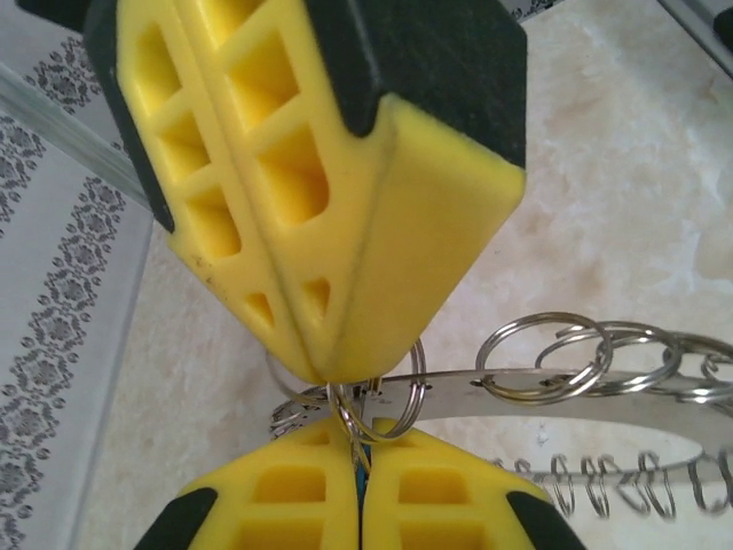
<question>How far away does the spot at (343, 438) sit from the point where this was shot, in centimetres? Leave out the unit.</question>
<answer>8.2</answer>
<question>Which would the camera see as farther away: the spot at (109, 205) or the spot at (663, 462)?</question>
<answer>spot at (109, 205)</answer>
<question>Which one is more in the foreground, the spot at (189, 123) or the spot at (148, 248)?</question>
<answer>spot at (189, 123)</answer>
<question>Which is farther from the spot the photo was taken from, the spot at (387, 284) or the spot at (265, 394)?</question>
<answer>spot at (265, 394)</answer>
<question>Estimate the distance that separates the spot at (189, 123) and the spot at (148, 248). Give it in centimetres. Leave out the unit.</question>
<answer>71.5</answer>
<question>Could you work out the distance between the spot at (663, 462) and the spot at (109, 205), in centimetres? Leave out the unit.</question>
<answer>75.9</answer>
